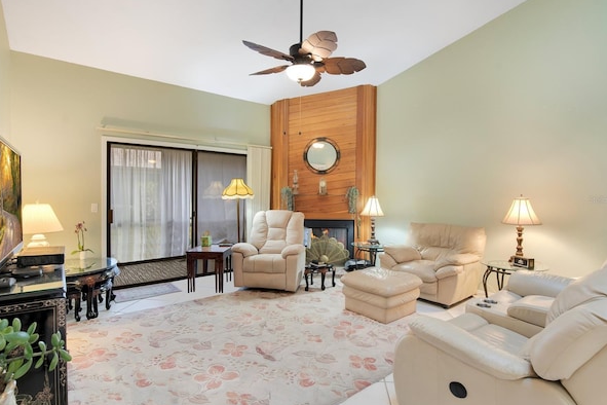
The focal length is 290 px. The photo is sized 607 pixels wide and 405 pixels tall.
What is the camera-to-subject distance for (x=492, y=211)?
3843 millimetres

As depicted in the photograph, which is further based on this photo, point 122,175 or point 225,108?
point 225,108

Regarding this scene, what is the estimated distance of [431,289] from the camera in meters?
3.47

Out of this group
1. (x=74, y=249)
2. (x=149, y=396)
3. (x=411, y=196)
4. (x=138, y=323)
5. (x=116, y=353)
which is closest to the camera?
(x=149, y=396)

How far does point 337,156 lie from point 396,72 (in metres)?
1.65

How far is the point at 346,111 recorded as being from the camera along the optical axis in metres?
5.19

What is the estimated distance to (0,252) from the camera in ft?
5.07

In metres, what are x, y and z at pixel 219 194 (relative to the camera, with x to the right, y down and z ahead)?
(-1.50, -0.14, 5.21)

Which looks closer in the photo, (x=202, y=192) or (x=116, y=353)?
(x=116, y=353)

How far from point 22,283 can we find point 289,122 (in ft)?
15.2

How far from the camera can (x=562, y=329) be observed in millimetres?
1166

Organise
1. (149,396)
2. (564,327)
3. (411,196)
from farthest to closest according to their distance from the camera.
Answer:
(411,196), (149,396), (564,327)

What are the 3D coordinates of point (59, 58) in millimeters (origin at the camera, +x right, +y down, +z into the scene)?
(-3058, -1805, 3592)

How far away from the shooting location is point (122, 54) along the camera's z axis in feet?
12.1

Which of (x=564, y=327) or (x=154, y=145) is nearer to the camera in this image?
(x=564, y=327)

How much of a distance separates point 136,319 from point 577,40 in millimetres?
5445

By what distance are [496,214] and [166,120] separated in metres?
4.85

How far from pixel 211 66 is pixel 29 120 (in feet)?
7.67

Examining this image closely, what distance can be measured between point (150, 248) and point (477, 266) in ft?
15.1

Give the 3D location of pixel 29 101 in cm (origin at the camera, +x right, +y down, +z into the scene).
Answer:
(-334, -123, 350)

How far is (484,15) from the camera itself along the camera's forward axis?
12.0ft

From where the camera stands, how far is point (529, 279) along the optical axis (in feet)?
8.52

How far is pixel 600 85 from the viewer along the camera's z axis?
9.90 ft
